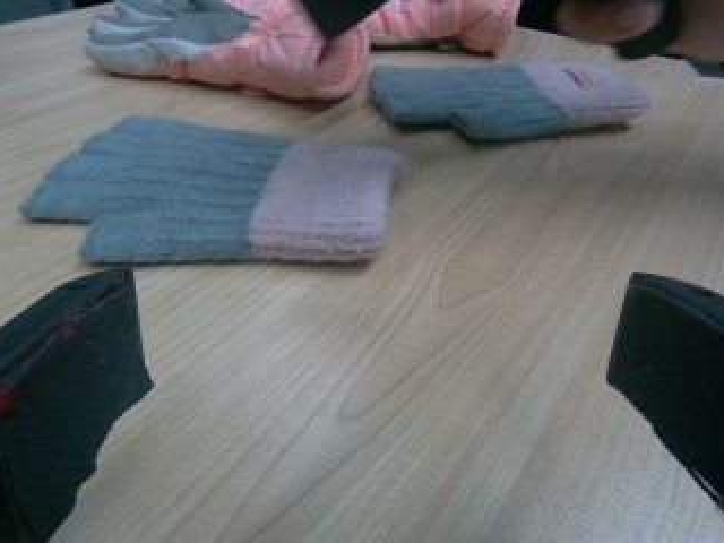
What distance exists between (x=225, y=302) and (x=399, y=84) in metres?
0.21

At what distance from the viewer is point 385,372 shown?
0.508 feet

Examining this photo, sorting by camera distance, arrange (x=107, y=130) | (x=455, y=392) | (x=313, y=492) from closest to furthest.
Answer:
(x=313, y=492) → (x=455, y=392) → (x=107, y=130)

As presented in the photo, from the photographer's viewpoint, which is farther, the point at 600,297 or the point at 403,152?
the point at 403,152

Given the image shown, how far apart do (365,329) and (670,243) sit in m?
0.14

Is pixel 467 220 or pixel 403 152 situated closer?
pixel 467 220

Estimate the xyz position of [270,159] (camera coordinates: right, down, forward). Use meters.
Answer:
(-0.044, -0.053, 0.230)

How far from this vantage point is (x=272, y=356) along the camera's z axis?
157 millimetres

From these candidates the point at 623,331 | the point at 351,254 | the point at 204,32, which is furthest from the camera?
the point at 204,32

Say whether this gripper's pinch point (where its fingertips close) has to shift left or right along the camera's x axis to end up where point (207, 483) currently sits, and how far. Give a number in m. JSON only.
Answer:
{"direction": "left", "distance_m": 0.042}

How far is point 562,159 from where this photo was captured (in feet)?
0.89

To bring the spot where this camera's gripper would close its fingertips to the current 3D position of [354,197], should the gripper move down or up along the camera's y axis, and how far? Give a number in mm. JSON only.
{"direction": "up", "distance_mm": 38}

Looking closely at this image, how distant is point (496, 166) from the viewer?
0.26 meters

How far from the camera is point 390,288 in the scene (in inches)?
7.27

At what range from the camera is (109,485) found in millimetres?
121

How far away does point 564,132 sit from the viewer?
29.7cm

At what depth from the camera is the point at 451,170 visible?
0.25 m

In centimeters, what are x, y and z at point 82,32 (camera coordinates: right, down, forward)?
(-24.1, -20.6, 40.6)

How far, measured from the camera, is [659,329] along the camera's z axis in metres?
0.08

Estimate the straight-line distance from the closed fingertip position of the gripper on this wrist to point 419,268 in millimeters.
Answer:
84

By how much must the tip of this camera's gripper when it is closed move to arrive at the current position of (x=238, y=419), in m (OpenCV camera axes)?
(-0.038, 0.035, 0.025)

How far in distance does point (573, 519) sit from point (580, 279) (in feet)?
0.32

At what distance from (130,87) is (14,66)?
10.2 cm

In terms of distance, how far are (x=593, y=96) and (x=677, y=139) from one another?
0.178 feet

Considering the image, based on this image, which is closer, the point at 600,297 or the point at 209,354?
the point at 209,354

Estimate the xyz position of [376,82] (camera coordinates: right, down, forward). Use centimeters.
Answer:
(0.9, -12.2, 31.7)

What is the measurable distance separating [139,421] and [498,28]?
1.199 ft
